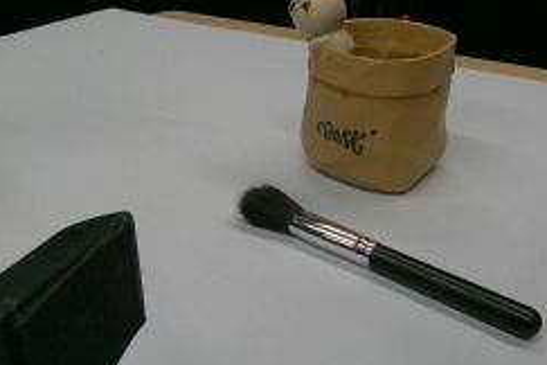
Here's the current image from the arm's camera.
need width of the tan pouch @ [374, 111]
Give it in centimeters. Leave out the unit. 7.4
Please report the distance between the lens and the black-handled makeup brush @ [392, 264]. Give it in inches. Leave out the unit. 8.2
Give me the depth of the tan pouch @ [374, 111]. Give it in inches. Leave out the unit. 9.6
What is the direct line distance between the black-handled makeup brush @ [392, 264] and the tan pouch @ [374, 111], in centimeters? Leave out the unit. 8.1
